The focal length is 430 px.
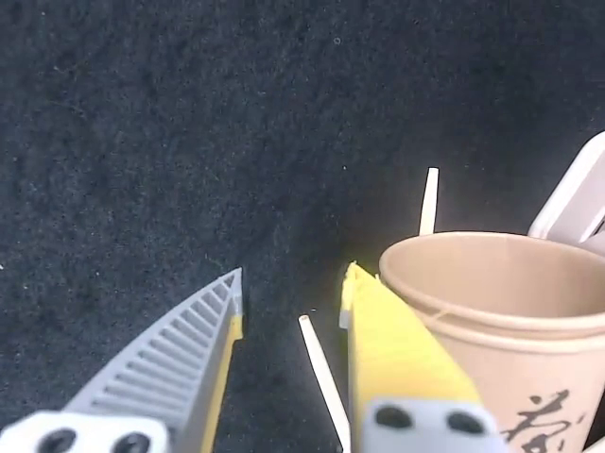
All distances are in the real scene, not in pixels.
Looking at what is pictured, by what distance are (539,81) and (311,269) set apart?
0.12m

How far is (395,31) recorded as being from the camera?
17.2 cm

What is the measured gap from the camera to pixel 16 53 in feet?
0.55

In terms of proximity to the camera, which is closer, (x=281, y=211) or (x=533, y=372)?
(x=533, y=372)

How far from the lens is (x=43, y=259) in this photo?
17.3cm

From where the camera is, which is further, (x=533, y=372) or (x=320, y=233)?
(x=320, y=233)

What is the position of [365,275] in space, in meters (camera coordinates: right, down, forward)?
(0.023, 0.017, 0.134)

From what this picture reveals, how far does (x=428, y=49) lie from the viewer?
0.569 ft

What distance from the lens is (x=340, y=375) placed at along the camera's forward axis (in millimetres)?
182

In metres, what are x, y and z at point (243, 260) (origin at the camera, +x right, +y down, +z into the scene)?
(-0.020, 0.017, 0.177)

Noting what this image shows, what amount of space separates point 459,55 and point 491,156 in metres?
0.04

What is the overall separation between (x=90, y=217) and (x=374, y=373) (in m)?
0.13

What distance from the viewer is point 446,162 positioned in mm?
178

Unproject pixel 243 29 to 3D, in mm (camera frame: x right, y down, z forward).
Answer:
(-19, -75, 169)

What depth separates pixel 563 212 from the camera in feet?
0.58

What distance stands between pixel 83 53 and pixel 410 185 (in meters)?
0.14

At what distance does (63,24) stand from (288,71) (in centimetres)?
8.8

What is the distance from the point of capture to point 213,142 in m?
0.17

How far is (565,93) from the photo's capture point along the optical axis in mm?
178

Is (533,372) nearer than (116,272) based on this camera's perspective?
Yes
